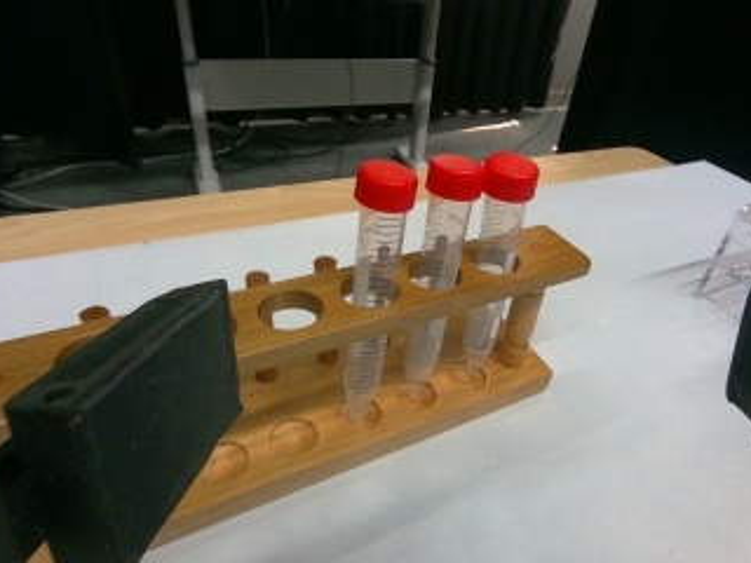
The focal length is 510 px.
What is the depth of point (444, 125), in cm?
233.8
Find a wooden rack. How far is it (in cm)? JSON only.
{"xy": [289, 444], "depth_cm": 22.0}
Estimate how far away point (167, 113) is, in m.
1.940
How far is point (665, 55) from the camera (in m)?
1.312
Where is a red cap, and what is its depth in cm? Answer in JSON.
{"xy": [388, 181], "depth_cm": 16.8}
